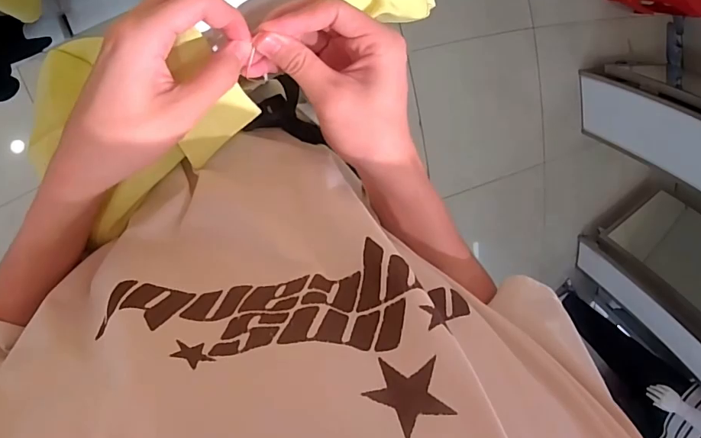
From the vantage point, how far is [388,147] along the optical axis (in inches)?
12.47

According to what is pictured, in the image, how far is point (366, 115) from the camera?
30.0 cm

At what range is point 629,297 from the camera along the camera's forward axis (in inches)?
87.68

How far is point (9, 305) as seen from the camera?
0.279 m

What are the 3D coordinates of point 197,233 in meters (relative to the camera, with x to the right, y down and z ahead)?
(-0.101, 0.009, 0.299)

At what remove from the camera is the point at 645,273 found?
2133 mm

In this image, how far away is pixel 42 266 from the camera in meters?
0.271

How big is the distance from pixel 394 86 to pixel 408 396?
7.56 inches

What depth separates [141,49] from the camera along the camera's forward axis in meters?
0.227

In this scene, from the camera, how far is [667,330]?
1.924m

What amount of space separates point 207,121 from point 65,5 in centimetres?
113.9

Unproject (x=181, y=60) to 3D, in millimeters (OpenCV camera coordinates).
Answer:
(-103, -104, 274)

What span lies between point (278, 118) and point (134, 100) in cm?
16.8

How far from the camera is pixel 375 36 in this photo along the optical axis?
285 mm

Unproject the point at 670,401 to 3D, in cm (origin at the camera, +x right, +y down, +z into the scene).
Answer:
(154.7, 74.1, 168.2)

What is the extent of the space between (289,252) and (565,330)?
25.7cm

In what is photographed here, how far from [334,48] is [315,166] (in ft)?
0.287
